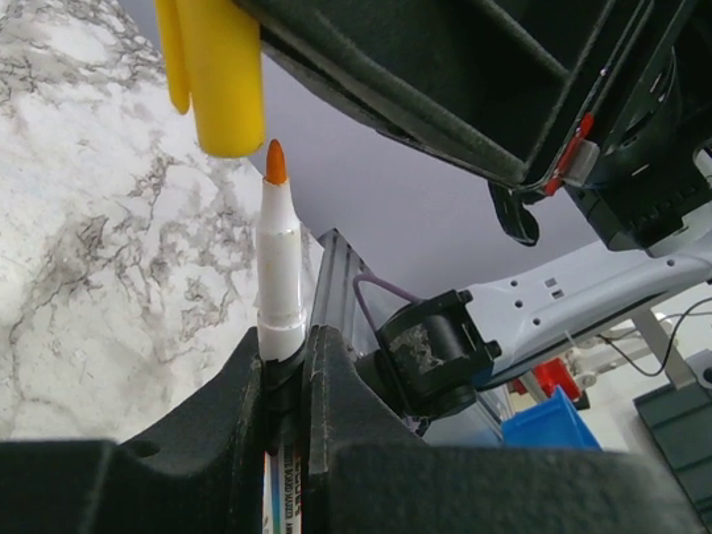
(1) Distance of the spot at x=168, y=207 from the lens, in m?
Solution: about 0.458 metres
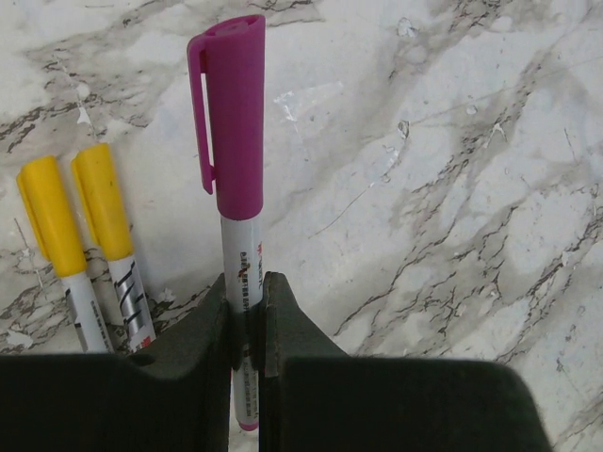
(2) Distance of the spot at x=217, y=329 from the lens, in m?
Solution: about 0.091 metres
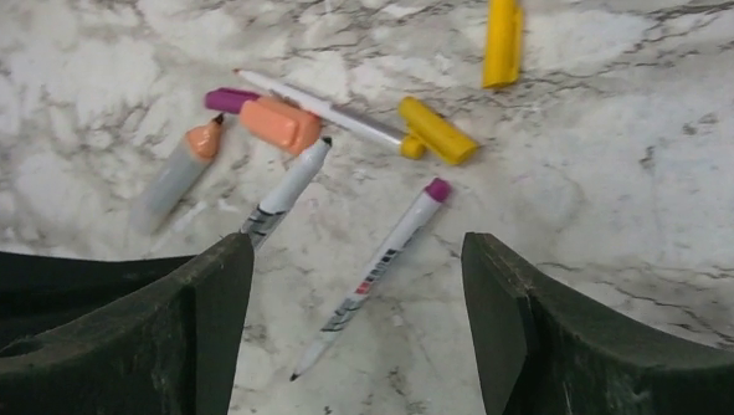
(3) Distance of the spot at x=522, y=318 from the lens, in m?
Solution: about 0.092 metres
